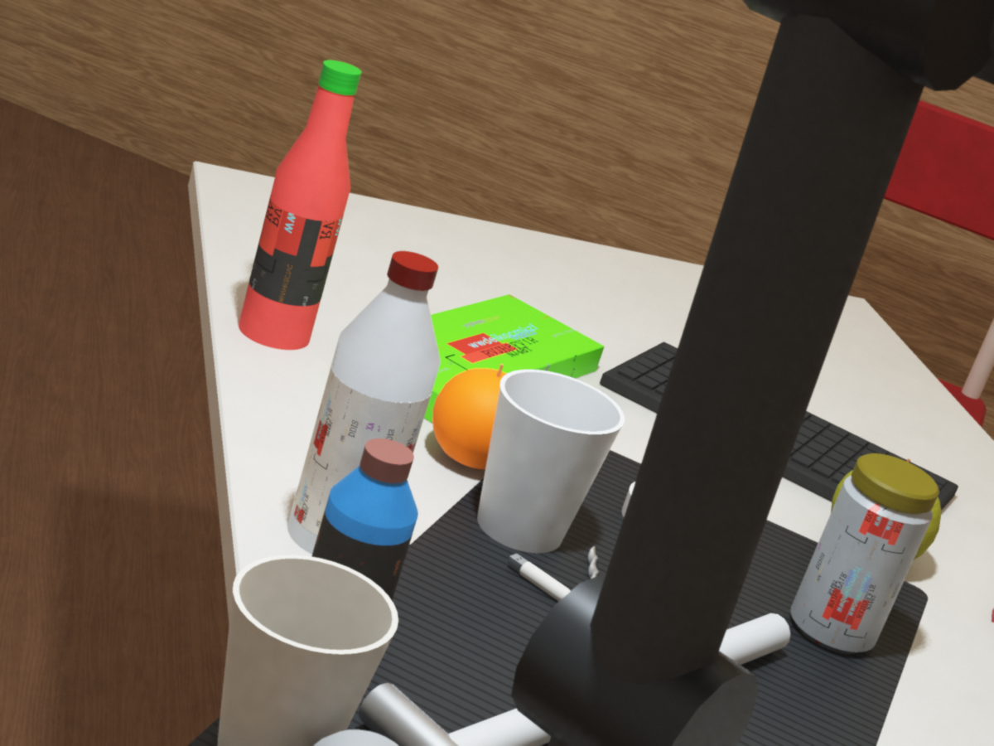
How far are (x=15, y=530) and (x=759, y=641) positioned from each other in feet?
4.927

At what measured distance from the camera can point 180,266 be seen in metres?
3.361

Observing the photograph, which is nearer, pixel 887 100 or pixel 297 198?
pixel 887 100

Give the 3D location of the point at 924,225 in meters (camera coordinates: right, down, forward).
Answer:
(0.830, -0.286, 3.311)

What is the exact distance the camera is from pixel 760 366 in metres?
0.611

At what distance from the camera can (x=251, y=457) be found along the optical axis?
1.205 metres

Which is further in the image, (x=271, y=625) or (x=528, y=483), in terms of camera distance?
(x=528, y=483)

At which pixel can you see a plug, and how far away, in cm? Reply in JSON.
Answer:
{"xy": [538, 577], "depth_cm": 115.2}

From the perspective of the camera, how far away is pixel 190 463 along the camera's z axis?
2679 millimetres

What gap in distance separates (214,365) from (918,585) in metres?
0.572

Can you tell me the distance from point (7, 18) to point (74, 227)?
758 mm

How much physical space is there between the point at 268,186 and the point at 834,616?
31.22 inches

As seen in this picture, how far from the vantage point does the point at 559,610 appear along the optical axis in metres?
0.703

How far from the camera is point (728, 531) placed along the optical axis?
0.645 m

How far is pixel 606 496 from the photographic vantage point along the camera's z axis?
1308mm

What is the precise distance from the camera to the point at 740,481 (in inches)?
24.93

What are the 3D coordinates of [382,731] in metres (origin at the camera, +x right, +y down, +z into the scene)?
(-0.064, 0.198, 0.943)

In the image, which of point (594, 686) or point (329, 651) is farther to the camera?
point (329, 651)
